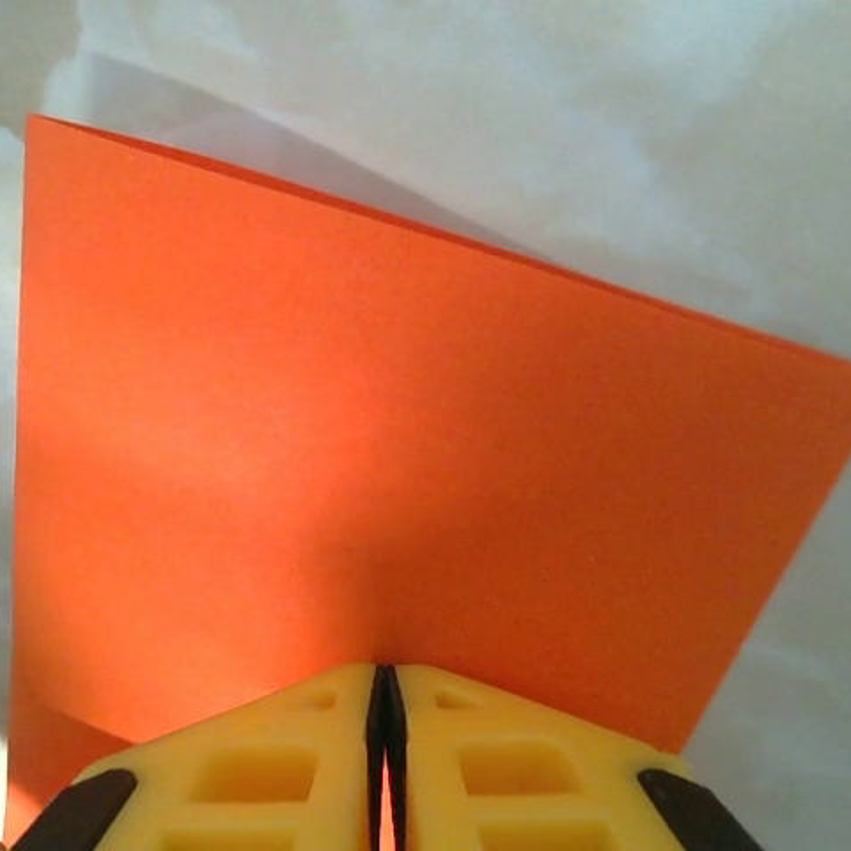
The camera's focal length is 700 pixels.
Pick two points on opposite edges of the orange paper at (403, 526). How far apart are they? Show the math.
Physical size ~ 10.0 cm
Edges: (20, 409), (746, 632)
Size in pixels = sqrt((746 - 20)**2 + (632 - 409)**2) = 759 px
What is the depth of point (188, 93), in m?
0.085
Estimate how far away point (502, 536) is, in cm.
7.9
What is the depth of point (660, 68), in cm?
6.4
